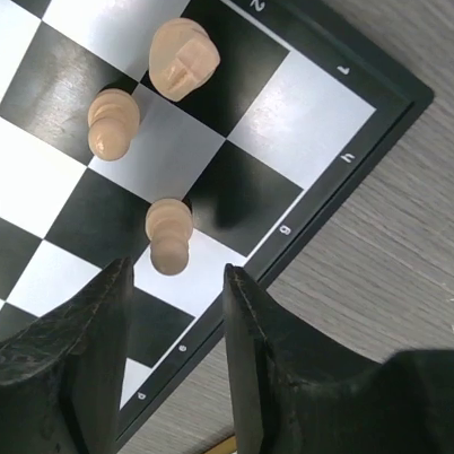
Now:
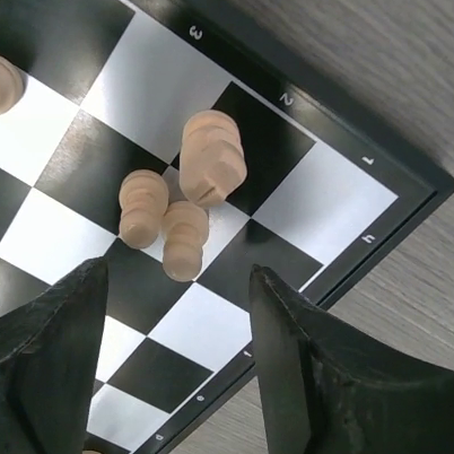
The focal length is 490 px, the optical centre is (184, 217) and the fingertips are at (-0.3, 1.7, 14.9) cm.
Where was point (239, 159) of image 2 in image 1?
[212, 47]
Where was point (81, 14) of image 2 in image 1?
out of view
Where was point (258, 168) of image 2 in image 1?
[231, 85]
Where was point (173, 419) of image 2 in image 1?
[155, 375]
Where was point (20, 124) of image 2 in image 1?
out of view
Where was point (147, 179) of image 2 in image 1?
[116, 95]
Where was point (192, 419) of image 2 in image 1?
[171, 377]
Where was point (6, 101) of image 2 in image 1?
out of view
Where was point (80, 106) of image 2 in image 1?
[42, 19]
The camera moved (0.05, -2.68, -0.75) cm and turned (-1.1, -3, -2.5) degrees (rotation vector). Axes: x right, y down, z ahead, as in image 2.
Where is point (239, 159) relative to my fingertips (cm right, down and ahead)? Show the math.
Match in image 1: (212, 47)
Lens distortion: small
Without the rotation = (212, 47) rotated by (1.1, 3, 2.5) degrees = (246, 38)
Shift in y = 38 - 159 = -121 px
Pixels from centre = 38 - 217 = -179 px
Depth = (focal length · move down - pixels from centre · move ahead) / shift = (490 · (-2.68) - (-179) · (-0.75)) / (-121) = (-1313.2 - 134.25) / (-121) = -1447.45 / (-121) = 12.0 cm
Right of the camera = (x - centre x) · depth / focal length = (239 - 184) · 12.0 / 490 = 1.3 cm
Down from the camera = (y - centre y) · depth / focal length = (159 - 217) · 12.0 / 490 = -1.4 cm
Offset = (right, down, depth) - fingertips = (1.3, -1.4, 12.0) - (-0.3, 1.7, 14.9) = (1.6, -3.1, -2.9) cm
Between the fingers? no
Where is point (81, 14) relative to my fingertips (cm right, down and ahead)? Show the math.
Match in image 1: out of view, so can't triangulate
Estimated depth ≈ 13.1 cm
Right of the camera = (x - centre x) · depth / focal length = (81 - 184) · 13.1 / 490 = -2.8 cm
Down from the camera = (y - centre y) · depth / focal length = (14 - 217) · 13.1 / 490 = -5.4 cm
Offset = (right, down, depth) - fingertips = (-2.8, -5.4, 13.1) - (-0.3, 1.7, 14.9) = (-2.5, -7.1, -1.8) cm
Between the fingers? no
